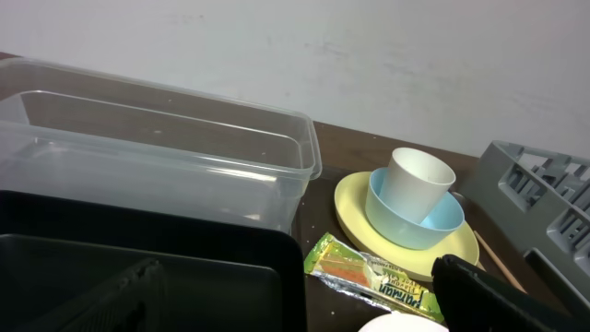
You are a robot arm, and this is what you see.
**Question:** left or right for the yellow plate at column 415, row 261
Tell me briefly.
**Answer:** Confirmed: right.

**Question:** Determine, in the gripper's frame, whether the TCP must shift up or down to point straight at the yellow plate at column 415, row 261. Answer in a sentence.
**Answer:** Go down.

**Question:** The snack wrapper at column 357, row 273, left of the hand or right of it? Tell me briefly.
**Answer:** Right.

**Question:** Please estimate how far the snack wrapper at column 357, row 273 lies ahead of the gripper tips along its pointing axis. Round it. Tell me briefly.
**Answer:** Approximately 0.15 m.

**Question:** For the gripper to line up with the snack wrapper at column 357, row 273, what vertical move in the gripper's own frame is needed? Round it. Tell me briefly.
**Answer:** 0.16 m down.

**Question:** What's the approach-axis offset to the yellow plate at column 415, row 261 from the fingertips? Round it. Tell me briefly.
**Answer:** Close to 0.18 m.

